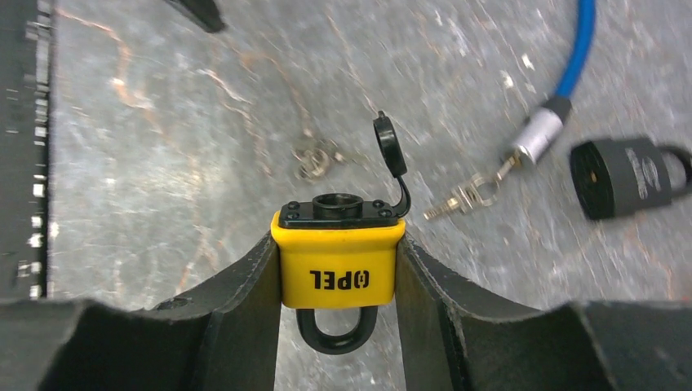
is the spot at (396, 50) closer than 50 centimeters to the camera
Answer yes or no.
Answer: yes
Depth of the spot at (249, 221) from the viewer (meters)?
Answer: 0.235 meters
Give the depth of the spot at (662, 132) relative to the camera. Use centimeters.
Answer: 26.8 centimeters
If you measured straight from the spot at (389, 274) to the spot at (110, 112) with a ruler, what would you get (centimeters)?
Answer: 22.9 centimeters
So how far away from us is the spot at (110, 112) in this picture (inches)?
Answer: 9.6 inches
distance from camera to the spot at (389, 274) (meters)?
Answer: 0.132 meters
